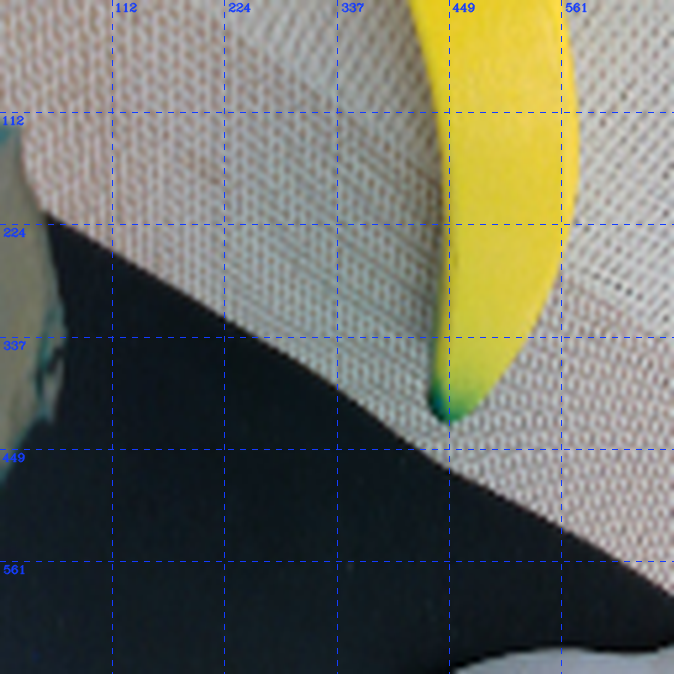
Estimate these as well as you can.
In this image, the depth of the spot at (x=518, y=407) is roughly 14.9 cm.
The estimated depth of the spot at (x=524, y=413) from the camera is 14.9 cm.
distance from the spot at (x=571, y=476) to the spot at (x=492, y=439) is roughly 2.1 cm
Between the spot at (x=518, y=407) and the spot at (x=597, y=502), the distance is 2.7 cm.
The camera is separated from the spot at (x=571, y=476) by 15.4 cm.
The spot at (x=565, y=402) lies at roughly 14.8 cm from the camera.
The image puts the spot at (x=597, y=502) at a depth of 15.5 cm.
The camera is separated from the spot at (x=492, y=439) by 15.0 cm.
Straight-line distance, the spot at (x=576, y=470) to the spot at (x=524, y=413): 1.8 cm.
